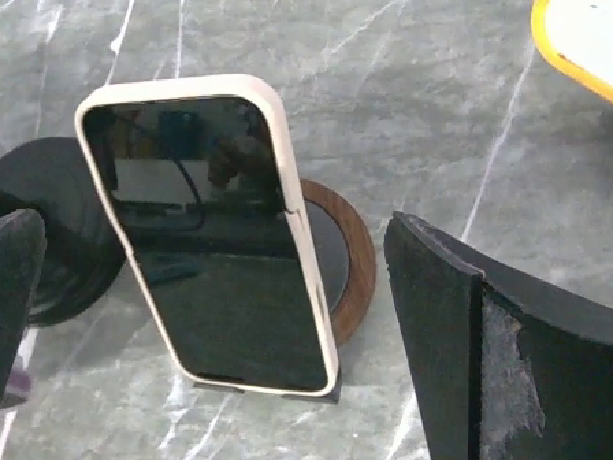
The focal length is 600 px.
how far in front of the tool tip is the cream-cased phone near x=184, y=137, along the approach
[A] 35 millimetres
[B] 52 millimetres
[B]
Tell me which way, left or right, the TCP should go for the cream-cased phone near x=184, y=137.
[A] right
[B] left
[B]
